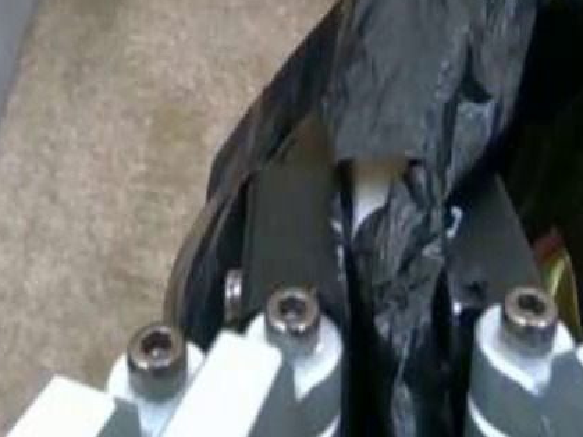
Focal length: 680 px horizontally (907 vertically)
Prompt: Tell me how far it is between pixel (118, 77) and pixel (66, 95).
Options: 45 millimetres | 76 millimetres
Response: 45 millimetres

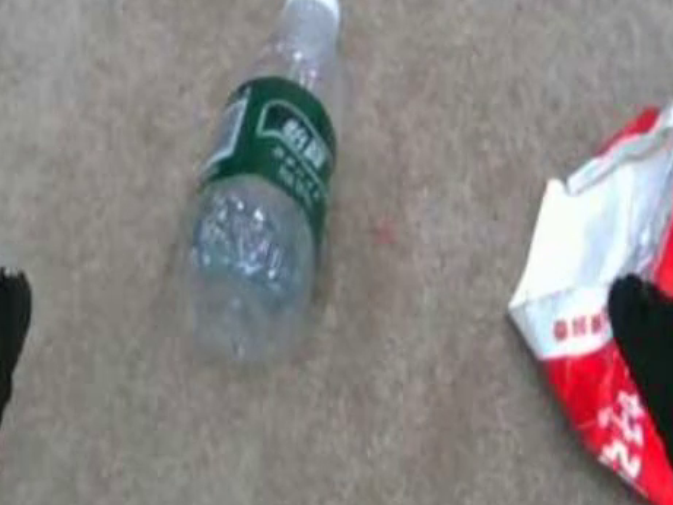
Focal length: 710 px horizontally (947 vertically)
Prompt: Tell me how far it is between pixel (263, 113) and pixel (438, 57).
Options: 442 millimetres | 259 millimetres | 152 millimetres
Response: 152 millimetres

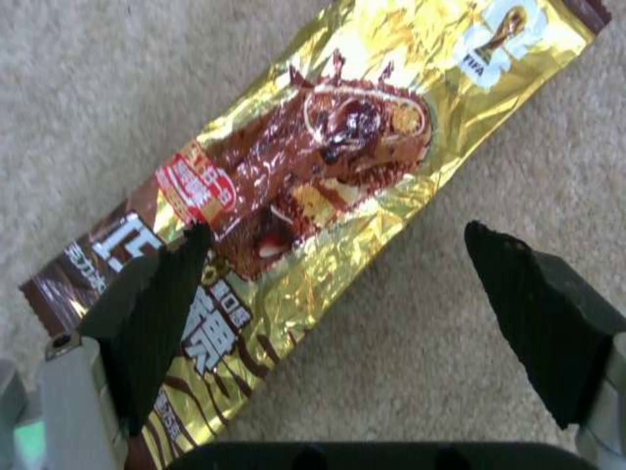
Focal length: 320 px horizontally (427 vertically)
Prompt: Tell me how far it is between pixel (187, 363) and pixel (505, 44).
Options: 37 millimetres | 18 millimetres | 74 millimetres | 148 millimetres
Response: 148 millimetres

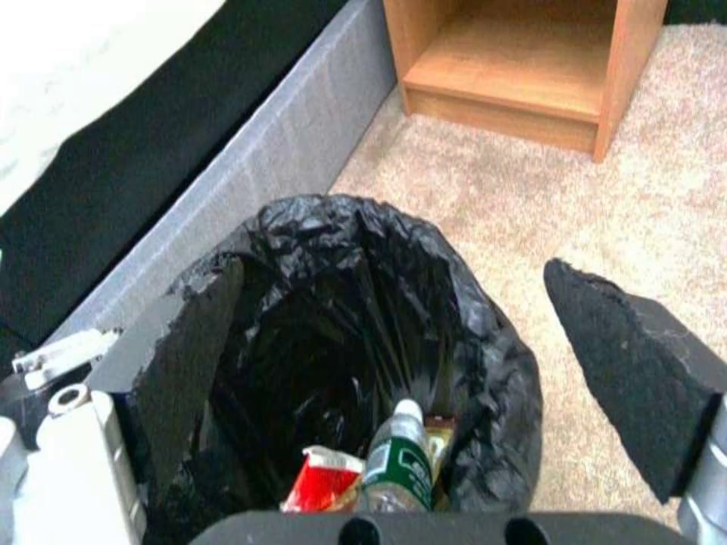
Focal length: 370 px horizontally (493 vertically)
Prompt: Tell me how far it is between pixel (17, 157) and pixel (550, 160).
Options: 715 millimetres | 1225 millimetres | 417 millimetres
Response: 715 millimetres

